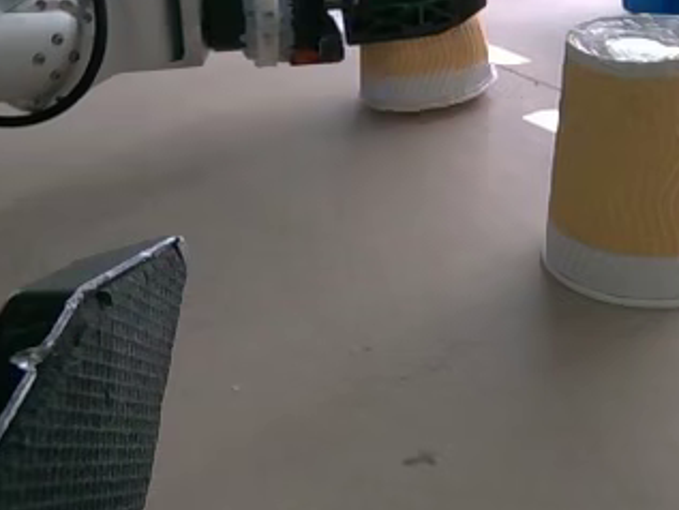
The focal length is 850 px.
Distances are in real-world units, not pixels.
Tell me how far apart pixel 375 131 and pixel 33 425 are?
0.378 meters

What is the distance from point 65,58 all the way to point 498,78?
238mm

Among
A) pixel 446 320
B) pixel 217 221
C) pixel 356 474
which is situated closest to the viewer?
pixel 356 474

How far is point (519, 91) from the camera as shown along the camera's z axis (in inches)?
18.11

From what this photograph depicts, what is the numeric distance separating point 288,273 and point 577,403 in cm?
12.8

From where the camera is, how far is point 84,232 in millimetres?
383

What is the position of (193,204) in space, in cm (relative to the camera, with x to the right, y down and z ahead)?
(-6.6, -2.4, 39.2)

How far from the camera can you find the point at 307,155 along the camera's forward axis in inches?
16.66

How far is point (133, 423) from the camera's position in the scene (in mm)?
88

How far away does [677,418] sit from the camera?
0.768 feet

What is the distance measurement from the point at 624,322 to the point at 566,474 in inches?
2.71

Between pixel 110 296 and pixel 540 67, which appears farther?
pixel 540 67

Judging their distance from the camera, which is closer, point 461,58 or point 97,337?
point 97,337

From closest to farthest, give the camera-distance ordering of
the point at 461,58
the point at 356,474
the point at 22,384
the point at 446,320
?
1. the point at 22,384
2. the point at 356,474
3. the point at 446,320
4. the point at 461,58

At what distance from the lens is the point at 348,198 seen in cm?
37.8

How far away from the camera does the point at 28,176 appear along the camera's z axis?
44.5 cm

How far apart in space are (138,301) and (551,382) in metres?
0.190

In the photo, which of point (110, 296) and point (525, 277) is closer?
point (110, 296)

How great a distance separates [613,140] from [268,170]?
0.621 feet

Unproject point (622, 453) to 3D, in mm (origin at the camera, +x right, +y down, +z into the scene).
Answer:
(76, 53, 228)

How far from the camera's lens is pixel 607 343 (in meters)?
0.266

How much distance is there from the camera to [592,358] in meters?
0.262

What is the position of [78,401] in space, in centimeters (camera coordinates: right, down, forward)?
(-2.2, 1.2, 7.6)
